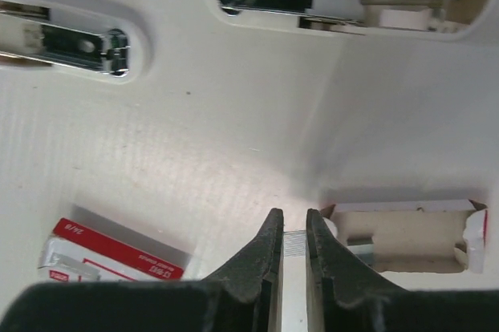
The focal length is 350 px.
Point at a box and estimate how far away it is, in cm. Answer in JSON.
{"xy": [85, 256], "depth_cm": 17.3}
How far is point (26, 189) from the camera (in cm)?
17.8
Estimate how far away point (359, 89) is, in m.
0.150
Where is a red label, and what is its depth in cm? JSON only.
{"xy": [68, 229], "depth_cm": 17.3}
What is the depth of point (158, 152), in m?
0.167
